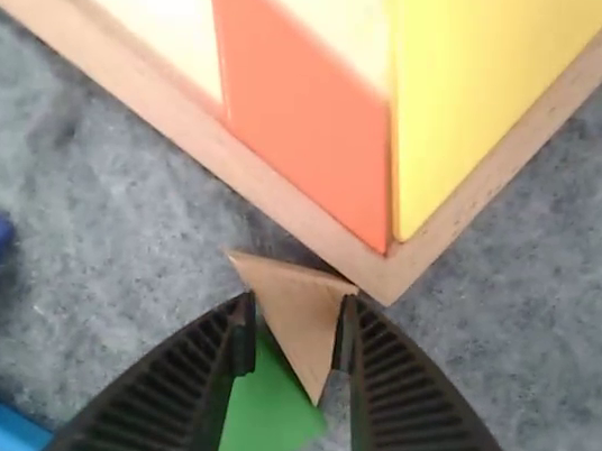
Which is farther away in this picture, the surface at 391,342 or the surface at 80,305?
surface at 80,305
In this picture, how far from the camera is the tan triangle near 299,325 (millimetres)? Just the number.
122
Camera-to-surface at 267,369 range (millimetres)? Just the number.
131
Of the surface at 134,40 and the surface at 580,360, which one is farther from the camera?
surface at 580,360
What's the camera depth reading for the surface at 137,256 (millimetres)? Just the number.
125
